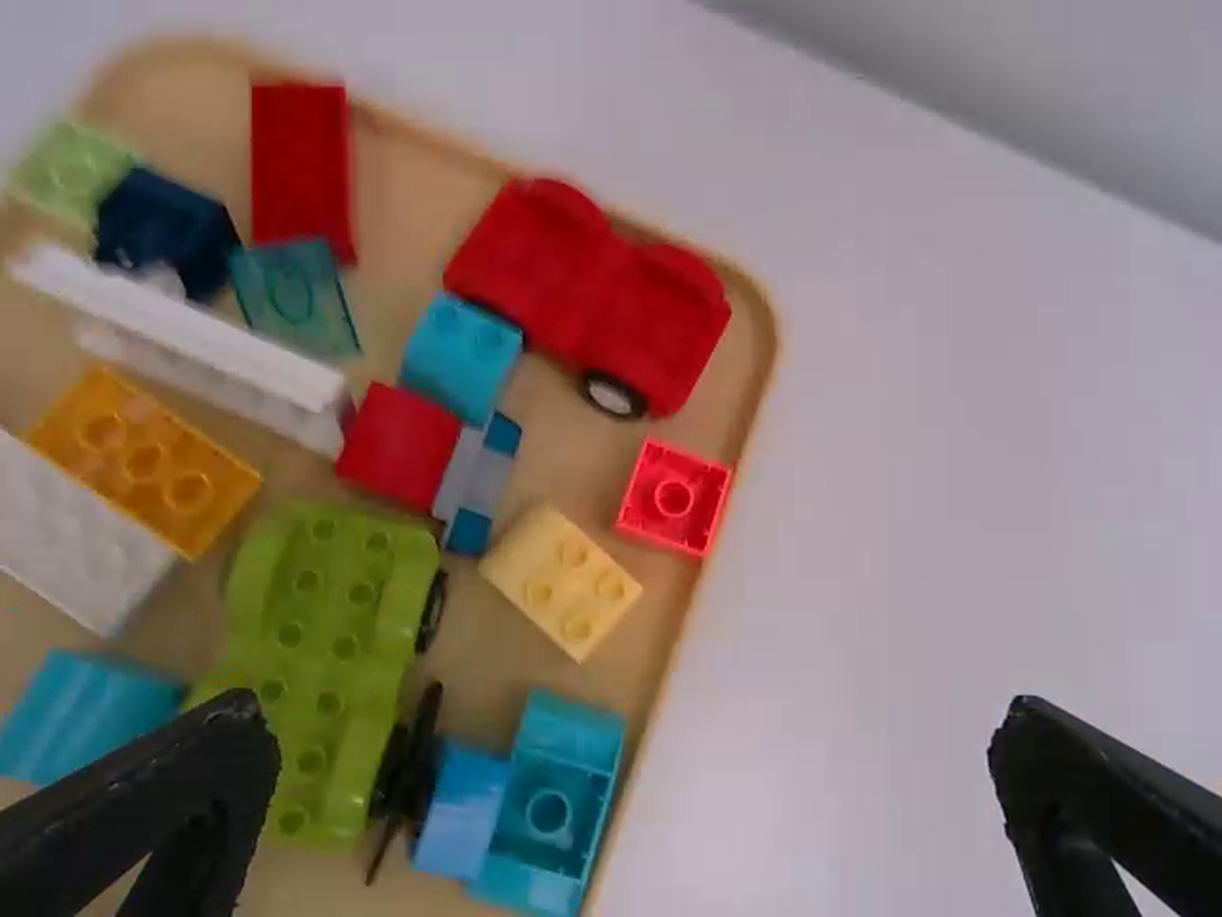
**If a robot that mixes up left and right were told to grab the one on the left in this view, which of the yellow brick at pixel (566,583) or the lime-green block at pixel (337,591) would it grab? Return JSON.**
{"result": "the yellow brick"}

**If you counted objects on each side of the photo's vertical midline, which side's count, left or right, would leave out the teal block at pixel (291,291)? Return JSON.**
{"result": "right"}

**If this image were a map with north pointing down, which of the lime-green block at pixel (337,591) or the teal block at pixel (291,291) would lie further north? Return JSON.**
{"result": "the lime-green block"}

**Suppose the yellow brick at pixel (566,583) leans over sideways onto the lime-green block at pixel (337,591). Which side of the yellow brick at pixel (566,583) should be propped, left or right, camera's view? Return JSON.**
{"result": "left"}

**To drag a selection box from the center of the lime-green block at pixel (337,591) to the center of the larger red block at pixel (298,119) in top-origin pixel coordinates, would the y displacement be positive or negative? Return JSON.**
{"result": "negative"}

